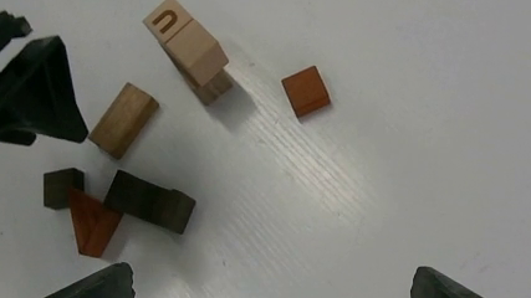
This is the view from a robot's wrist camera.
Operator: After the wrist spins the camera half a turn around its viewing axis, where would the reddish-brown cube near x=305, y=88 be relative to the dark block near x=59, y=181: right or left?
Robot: left
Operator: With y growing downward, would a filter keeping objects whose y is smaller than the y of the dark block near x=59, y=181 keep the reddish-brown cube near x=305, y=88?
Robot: yes
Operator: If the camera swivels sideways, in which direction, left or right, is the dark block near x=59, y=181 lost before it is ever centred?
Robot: right
